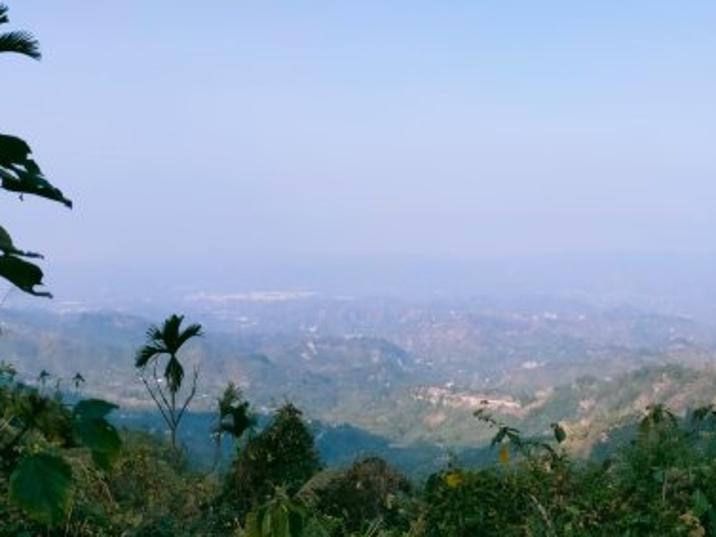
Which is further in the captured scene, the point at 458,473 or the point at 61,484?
the point at 458,473

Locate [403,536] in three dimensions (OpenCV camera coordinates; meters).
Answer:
(0.18, 0.99, 3.17)

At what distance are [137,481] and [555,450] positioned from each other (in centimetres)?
720

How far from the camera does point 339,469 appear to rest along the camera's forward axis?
8671 mm

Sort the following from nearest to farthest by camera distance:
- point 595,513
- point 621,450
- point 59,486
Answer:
point 59,486, point 595,513, point 621,450

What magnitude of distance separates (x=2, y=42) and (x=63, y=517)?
1080 millimetres

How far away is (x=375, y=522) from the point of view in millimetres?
4058

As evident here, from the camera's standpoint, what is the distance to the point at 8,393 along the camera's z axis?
1.86 metres

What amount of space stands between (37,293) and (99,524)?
6.08 m

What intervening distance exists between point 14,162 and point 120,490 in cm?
819

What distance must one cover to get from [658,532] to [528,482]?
0.72 m

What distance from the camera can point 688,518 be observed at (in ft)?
8.05

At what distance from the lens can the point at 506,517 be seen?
3044 mm

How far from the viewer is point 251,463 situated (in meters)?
10.0

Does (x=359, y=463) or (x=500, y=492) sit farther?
(x=359, y=463)

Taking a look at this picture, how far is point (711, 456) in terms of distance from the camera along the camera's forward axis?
10.2 ft

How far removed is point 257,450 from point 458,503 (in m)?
7.31

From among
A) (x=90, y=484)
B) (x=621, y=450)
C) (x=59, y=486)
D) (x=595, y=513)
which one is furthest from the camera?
(x=90, y=484)

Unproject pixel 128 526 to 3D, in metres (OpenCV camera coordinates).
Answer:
(-1.88, 2.12, 7.23)

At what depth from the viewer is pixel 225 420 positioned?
11633mm

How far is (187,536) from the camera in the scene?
268 inches

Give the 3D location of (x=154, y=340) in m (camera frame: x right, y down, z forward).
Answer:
(-2.63, 0.93, 11.27)

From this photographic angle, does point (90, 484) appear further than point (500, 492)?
Yes
